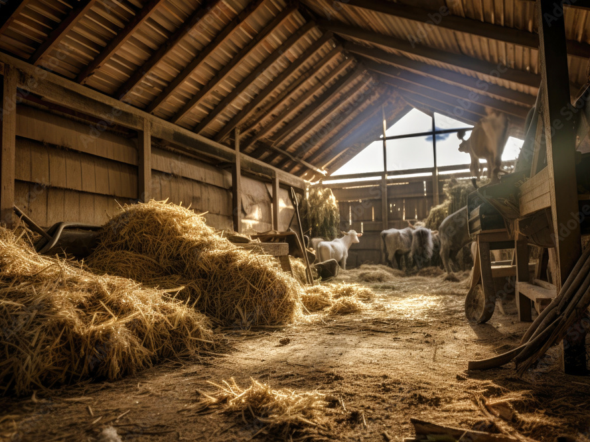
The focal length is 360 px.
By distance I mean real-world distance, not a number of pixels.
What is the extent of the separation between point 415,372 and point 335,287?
12.2ft

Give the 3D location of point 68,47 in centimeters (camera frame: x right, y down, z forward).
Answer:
(-285, -219, 450)

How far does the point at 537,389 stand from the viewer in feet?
5.69

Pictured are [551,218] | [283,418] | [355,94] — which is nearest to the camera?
[283,418]

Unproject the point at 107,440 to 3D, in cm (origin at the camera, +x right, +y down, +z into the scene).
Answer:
(-73, 85, 138)

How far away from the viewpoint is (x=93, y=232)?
4021 mm

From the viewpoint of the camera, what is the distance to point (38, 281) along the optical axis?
2424 mm

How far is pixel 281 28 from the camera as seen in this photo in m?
6.72

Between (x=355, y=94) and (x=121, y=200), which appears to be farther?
(x=355, y=94)

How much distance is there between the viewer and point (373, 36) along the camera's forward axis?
650 cm

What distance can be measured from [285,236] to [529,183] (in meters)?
4.90

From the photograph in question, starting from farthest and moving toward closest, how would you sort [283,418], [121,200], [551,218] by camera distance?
1. [121,200]
2. [551,218]
3. [283,418]

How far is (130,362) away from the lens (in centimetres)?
228

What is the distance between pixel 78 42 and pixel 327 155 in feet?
28.8

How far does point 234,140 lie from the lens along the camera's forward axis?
8.41 meters

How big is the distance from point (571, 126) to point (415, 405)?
1762 millimetres

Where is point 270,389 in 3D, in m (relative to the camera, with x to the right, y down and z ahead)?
(-0.12, 0.84, 1.78)

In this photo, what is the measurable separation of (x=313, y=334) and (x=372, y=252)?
983 cm

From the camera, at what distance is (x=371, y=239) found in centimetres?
1298

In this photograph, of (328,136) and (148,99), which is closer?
(148,99)

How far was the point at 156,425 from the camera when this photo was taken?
1.52m

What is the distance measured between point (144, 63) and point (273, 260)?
3676 mm

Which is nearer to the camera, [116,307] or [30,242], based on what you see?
[116,307]
